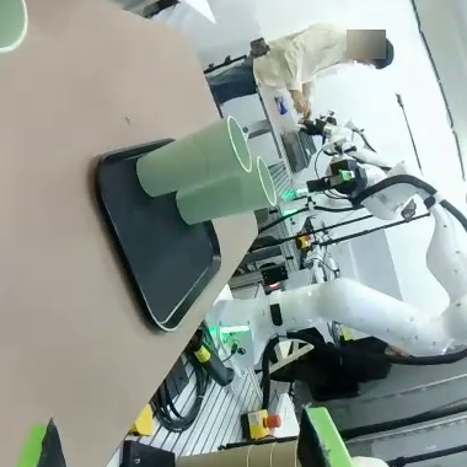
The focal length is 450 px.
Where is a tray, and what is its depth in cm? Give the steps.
Position in the image: (170, 257)
Endpoints: (124, 149), (193, 302)
Size in pixels = √((193 − 124)² + (302 − 149)²) = 168 px
Actual size ≈ 26.3 cm
Depth = focal length × actual size ÷ size in pixels = 450 × 26.3 ÷ 168 = 70.4 cm
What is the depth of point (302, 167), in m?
2.602
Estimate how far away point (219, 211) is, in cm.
74.6
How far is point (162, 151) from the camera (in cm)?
63.3
